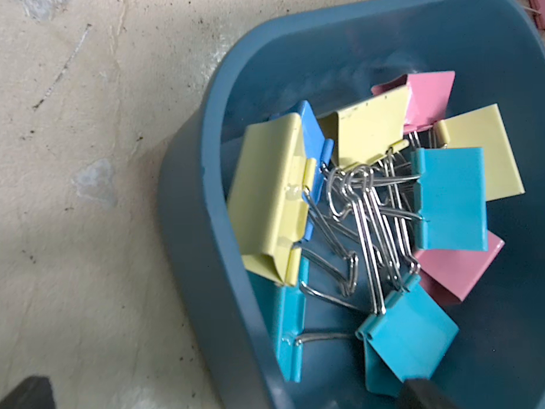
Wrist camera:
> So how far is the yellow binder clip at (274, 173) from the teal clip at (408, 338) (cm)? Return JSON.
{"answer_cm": 10.8}
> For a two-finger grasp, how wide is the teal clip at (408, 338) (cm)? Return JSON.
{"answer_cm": 5.1}
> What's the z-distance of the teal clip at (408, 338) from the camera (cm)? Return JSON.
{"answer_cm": 18.5}
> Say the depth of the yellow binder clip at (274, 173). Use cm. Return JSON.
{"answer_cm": 14.2}
